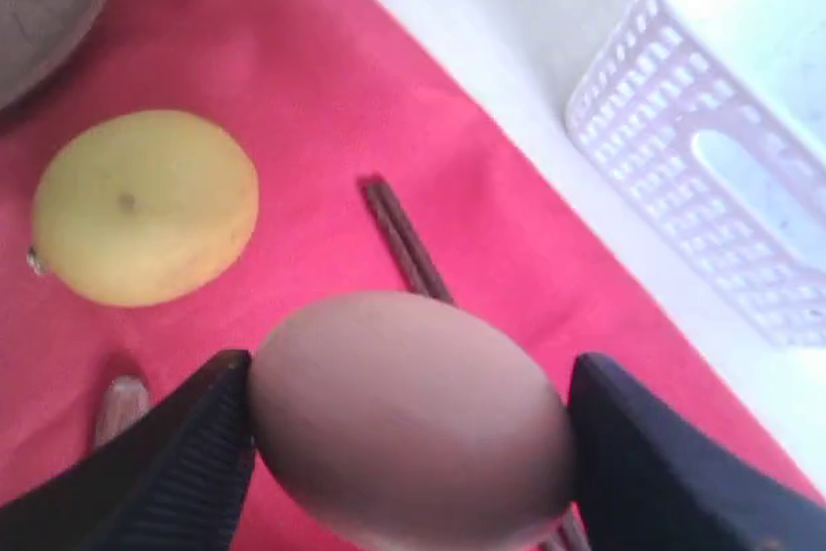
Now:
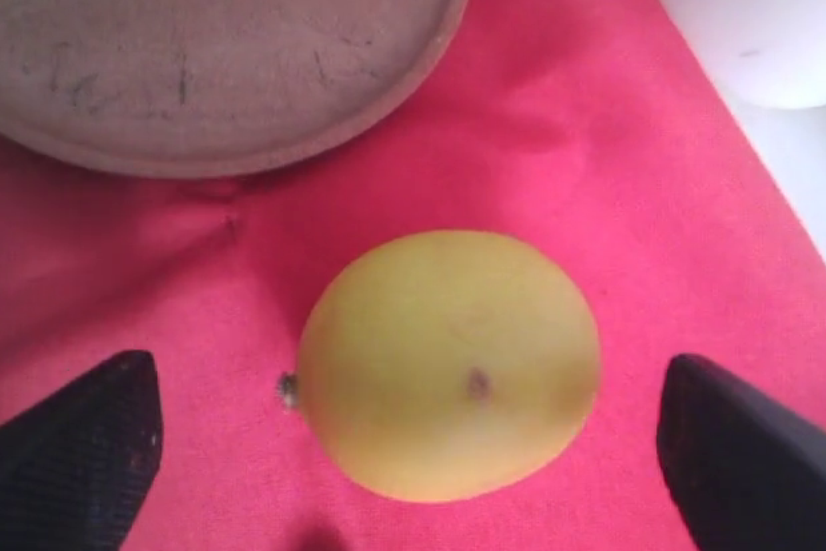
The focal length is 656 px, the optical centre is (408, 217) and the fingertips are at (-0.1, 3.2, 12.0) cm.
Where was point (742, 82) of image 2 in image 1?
out of view
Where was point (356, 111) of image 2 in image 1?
[49, 52]
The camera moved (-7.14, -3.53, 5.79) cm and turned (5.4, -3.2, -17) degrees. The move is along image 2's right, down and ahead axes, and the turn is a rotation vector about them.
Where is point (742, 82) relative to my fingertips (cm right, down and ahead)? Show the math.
In image 1: out of view, so can't triangulate
Depth by eye ≈ 18.9 cm
Right of the camera ≈ 9.5 cm
Down from the camera ≈ -3.8 cm
Offset = (right, down, depth) − fingertips = (9.5, -3.8, 18.9) − (-0.1, 3.2, 12.0) = (9.6, -7.0, 6.9) cm
Is that point where the fingertips would close? no
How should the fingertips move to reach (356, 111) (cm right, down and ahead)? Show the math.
In image 1: (49, 52)
Lens distortion: small
Corrected for the turn = (49, 52) rotated by (-5.4, 3.2, 17) degrees = (154, 32)
Disparity in x = 154 − 356 = -202 px
Pixels from centre = 154 − 408 = -254 px
Depth = (focal length × move right − pixels from centre × move ahead) / disparity = (656 × (-7.14) − (-254) × 5.79) / (-202) = (-4683.84 − (-1470.66)) / (-202) = -3213.18 / (-202) = 15.9 cm
Right of the camera = (x − centre x) × depth / focal length = (356 − 408) × 15.9 / 656 = -1.3 cm
Down from the camera = (y − centre y) × depth / focal length = (111 − 217) × 15.9 / 656 = -2.6 cm
Offset = (right, down, depth) − fingertips = (-1.3, -2.6, 15.9) − (-0.1, 3.2, 12.0) = (-1.2, -5.8, 3.9) cm
Is that point where the fingertips would close? no
